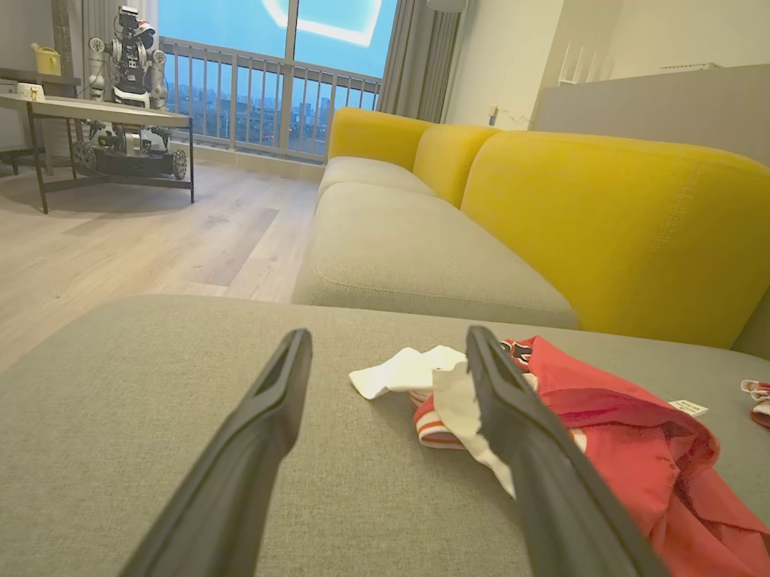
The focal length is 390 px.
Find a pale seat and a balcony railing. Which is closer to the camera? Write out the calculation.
Pale seat: pixel (402, 257), depth ~ 79.0 cm
Balcony railing: pixel (230, 85), depth ~ 351.7 cm
Depths: 79.0 < 351.7
Closer: pale seat
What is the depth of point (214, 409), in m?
0.304
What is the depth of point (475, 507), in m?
0.262
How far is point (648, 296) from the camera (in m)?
0.730
